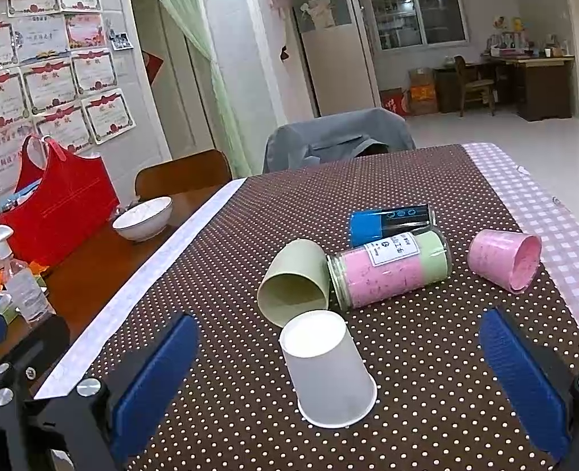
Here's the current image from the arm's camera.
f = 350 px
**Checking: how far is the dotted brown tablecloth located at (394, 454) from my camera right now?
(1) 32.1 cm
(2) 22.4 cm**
(2)

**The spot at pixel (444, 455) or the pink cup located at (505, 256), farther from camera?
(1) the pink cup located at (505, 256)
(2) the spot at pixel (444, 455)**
(1)

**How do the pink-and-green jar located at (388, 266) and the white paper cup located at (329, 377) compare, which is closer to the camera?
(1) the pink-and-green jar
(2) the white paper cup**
(2)

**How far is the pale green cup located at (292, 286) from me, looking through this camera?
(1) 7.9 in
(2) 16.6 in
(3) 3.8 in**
(2)

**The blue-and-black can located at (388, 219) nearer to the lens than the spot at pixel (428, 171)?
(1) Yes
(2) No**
(1)

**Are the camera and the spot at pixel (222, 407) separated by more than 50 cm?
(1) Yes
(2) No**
(2)

